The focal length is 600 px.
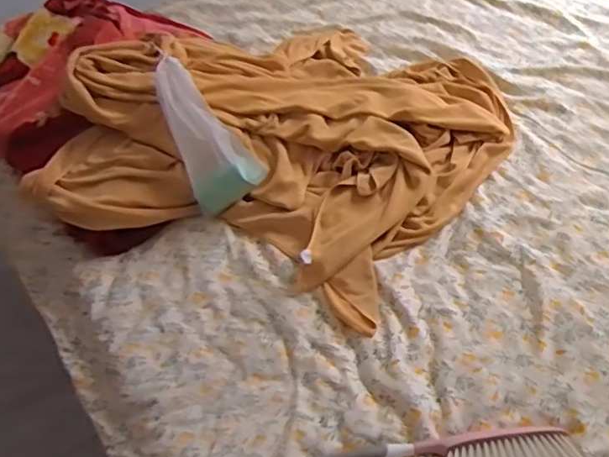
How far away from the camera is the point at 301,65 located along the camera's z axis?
1.39m

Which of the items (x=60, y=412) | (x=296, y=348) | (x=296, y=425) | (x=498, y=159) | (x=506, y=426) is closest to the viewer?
(x=506, y=426)

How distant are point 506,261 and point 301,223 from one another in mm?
373

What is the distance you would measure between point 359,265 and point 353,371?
191 mm

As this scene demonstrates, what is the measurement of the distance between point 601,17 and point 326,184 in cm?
77.6

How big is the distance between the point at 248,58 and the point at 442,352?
2.645ft

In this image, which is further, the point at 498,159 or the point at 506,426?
the point at 498,159

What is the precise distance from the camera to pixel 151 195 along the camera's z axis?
118.3cm

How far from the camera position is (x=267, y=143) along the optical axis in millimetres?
1210

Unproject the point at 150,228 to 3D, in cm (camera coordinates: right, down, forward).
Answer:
(-27.8, 0.1, 120.9)

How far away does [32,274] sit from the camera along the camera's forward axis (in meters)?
1.23

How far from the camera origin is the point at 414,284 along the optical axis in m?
1.01

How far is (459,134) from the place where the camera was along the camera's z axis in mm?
1155

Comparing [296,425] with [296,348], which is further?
[296,348]

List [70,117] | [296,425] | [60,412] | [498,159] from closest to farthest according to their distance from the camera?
[296,425]
[498,159]
[70,117]
[60,412]

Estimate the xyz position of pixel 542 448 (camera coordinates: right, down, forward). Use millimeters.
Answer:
(325, 303, 768)

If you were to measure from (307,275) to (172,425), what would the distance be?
12.29 inches

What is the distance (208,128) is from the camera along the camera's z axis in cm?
115.0

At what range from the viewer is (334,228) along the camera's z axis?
42.81 inches

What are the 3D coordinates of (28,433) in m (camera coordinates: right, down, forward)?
(-0.646, 0.499, 1.587)

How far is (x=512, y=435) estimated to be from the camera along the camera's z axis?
79.9 centimetres

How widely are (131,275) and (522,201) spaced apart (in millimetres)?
718

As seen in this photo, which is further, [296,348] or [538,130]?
[538,130]
